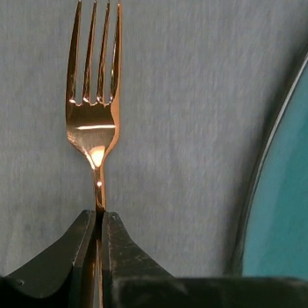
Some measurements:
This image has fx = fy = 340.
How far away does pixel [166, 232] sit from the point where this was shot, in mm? The depth is 156 mm.
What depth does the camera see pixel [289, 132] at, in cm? Around 13.9 cm.
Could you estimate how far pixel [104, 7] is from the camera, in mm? Its depth is about 161 mm.
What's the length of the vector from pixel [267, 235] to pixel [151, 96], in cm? I get 7.6 cm.
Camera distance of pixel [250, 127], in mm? Maybe 151 mm.
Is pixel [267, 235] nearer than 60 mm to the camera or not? no
